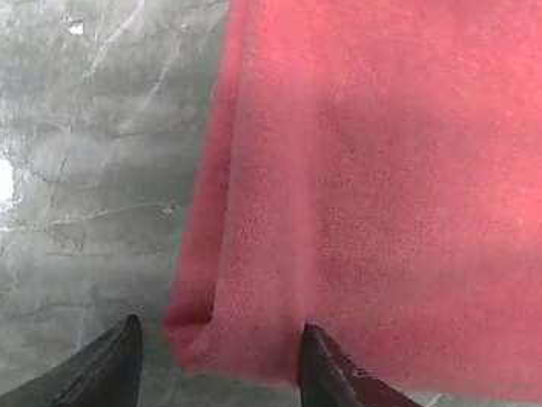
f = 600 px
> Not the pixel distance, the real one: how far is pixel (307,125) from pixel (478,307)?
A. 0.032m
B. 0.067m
B. 0.067m
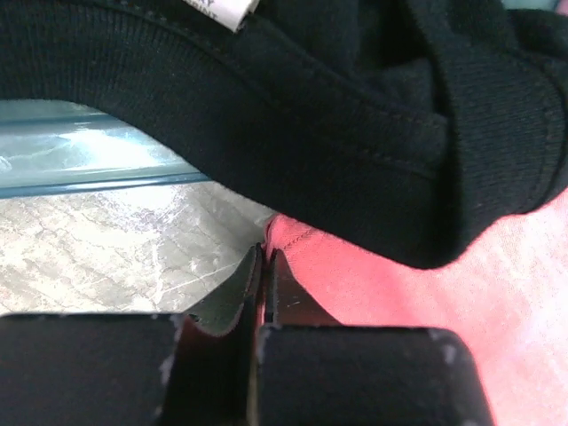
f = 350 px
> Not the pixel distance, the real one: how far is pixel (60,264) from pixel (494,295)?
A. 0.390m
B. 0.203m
B. 0.203m
